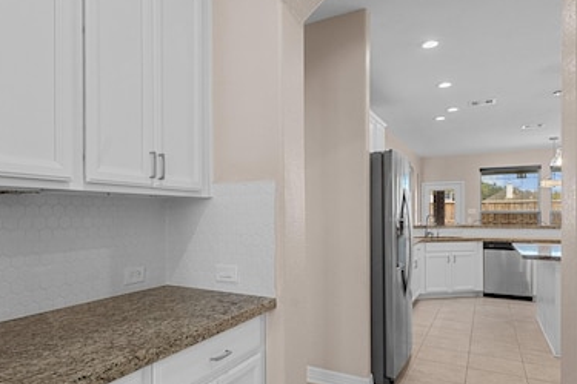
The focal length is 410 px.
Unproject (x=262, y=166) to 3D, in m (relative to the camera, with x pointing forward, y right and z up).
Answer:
(1.88, -0.13, 0.11)

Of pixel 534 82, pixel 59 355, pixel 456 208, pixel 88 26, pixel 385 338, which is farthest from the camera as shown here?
pixel 456 208

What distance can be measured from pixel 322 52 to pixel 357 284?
176 cm

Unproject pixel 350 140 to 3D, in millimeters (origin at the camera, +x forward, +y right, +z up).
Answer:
(3110, 428, 373)

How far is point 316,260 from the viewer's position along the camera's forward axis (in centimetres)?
319

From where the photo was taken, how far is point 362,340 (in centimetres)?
300

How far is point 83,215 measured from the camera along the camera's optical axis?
168 centimetres

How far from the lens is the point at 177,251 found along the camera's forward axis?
81.3 inches

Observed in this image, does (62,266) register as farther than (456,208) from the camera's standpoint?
No

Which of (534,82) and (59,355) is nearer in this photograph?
(59,355)

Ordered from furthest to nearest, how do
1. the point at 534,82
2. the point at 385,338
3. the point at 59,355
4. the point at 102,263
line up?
the point at 534,82, the point at 385,338, the point at 102,263, the point at 59,355

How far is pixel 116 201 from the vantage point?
1.84 m

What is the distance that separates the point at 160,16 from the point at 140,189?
740mm

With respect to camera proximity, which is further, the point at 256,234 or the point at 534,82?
the point at 534,82

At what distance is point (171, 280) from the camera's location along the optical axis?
2071 millimetres

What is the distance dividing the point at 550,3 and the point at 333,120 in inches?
66.6

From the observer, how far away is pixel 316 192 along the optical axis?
3.22 metres

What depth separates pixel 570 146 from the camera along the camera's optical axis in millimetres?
1483

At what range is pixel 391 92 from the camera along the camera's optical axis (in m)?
5.16

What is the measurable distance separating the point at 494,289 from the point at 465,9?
482 cm

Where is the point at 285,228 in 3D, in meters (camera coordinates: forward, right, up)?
(1.88, -0.03, -0.17)

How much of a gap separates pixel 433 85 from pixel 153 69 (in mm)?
4024

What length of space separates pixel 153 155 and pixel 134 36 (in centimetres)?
47
